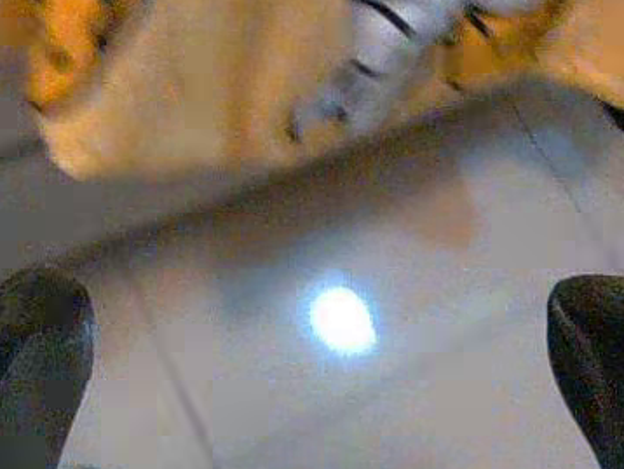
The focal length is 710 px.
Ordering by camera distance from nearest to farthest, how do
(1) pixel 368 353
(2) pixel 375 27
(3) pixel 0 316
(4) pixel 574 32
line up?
(3) pixel 0 316, (2) pixel 375 27, (4) pixel 574 32, (1) pixel 368 353

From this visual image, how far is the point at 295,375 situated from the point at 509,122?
42.1 centimetres

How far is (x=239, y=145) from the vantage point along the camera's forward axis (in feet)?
1.501

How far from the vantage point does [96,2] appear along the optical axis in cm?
28.2

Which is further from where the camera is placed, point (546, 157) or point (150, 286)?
point (546, 157)

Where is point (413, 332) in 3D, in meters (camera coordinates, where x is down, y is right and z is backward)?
(0.110, 0.112, -0.801)

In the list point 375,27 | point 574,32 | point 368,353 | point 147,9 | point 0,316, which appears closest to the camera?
point 0,316

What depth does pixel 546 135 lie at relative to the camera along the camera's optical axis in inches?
35.80

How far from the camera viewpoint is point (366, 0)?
469 millimetres

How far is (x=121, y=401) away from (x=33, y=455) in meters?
0.640

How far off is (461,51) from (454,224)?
298 mm

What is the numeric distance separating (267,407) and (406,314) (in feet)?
0.631

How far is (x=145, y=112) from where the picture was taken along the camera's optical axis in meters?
0.335

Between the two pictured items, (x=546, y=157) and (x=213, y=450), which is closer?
(x=213, y=450)

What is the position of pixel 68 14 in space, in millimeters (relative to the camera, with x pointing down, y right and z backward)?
(-90, -100, -286)

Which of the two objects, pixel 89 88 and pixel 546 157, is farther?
pixel 546 157

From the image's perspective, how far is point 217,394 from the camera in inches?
28.05

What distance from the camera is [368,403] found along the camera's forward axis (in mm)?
755

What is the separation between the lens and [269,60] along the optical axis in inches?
15.86

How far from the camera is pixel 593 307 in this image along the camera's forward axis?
0.094 m

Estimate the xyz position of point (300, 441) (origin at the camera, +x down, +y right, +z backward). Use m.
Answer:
(0.211, -0.013, -0.720)

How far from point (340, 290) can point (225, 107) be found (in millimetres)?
414
